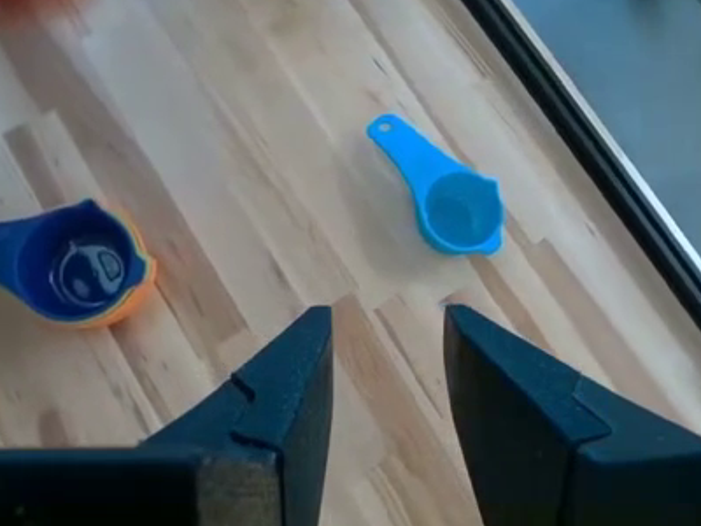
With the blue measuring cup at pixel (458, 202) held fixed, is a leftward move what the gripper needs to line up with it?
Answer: no
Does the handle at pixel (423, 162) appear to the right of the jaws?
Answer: yes
